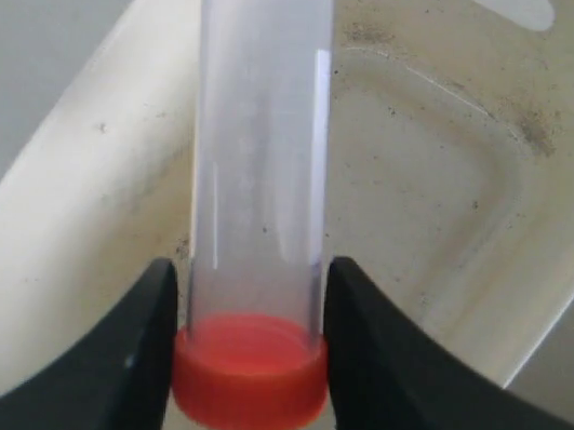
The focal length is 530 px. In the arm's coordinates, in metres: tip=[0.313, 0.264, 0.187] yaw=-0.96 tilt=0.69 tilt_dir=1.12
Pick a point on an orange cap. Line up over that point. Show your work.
Orange cap: at (252, 374)
Spot straight below the gripper: (249, 297)
Offset right in the image ≈ 0.008 m
Offset up in the image ≈ -0.013 m
Image right, in the arm's axes = (cos(yaw), sin(yaw)) = (cos(-0.96), sin(-0.96)) = (0.574, -0.819)
Image up, in the arm's axes = (-sin(yaw), cos(yaw)) = (0.819, 0.574)
Move = offset right × image right + offset up × image up = 0.008 × (0.574, -0.819) + (-0.013) × (0.819, 0.574) = (-0.006, -0.014) m
Target = tip + move = (0.313, 0.264) + (-0.006, -0.014) = (0.307, 0.250) m
Distance to move = √((-0.006)² + (-0.014)²) = 0.015 m
Lined up before the move (within 0.02 m)? 0.015 < 0.02, so yes
